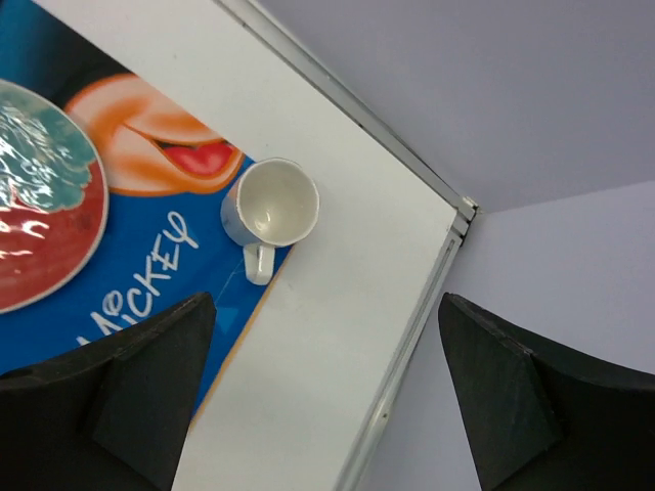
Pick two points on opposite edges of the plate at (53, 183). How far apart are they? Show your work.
Real size: about 17.5 cm
Edges: (54, 105), (54, 291)
Size in the image = 291 - 105 = 186 px
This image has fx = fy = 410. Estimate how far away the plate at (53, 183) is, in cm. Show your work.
Distance from the camera = focal length * real size / size in the image = 410 * 17.5 / 186 = 38.6 cm
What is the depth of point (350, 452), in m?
0.511
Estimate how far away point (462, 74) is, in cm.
45.1
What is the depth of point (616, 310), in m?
0.406
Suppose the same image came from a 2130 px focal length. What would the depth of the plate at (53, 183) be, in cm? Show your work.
Distance from the camera = focal length * real size / size in the image = 2130 * 17.5 / 186 = 200.4 cm
